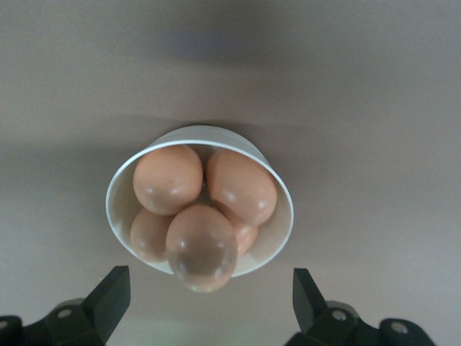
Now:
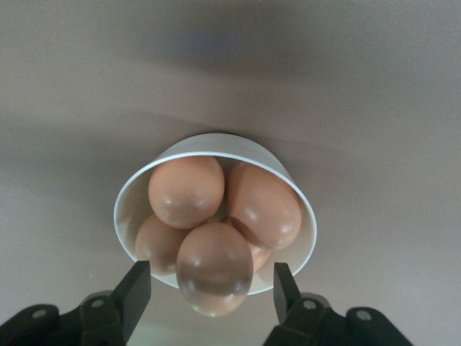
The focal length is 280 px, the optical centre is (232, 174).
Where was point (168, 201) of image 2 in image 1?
[150, 190]
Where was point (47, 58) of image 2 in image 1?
[31, 75]
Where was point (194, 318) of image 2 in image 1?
[202, 309]
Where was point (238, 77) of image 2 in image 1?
[204, 71]
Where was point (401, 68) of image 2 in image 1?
[352, 44]
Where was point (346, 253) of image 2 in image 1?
[335, 228]
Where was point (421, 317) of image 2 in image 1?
[420, 285]
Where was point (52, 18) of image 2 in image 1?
[31, 38]
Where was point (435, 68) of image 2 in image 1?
[383, 41]
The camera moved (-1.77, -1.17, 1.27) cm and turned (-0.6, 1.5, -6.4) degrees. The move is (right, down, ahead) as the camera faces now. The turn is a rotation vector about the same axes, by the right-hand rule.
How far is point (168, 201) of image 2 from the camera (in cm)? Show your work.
In image 1: (150, 190)
Lens distortion: small
With the camera's turn undone = (150, 190) rotated by (0.6, -1.5, 6.4) degrees = (141, 177)
Disparity in x = 141 - 168 = -27 px
Pixels from centre = 141 - 232 = -91 px
Depth = (focal length × move right - pixels from centre × move ahead) / disparity = (280 × (-1.77) - (-91) × 1.27) / (-27) = (-495.6 - (-115.57)) / (-27) = -380.03 / (-27) = 14.1 cm
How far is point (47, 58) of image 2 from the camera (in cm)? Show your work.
In image 1: (31, 75)
Lens distortion: small
With the camera's turn undone = (31, 75) rotated by (0.6, -1.5, 6.4) degrees = (32, 47)
Disparity in x = 32 - 47 = -15 px
Pixels from centre = 32 - 232 = -200 px
Depth = (focal length × move right - pixels from centre × move ahead) / disparity = (280 × (-1.77) - (-200) × 1.27) / (-15) = (-495.6 - (-254)) / (-15) = -241.6 / (-15) = 16.1 cm
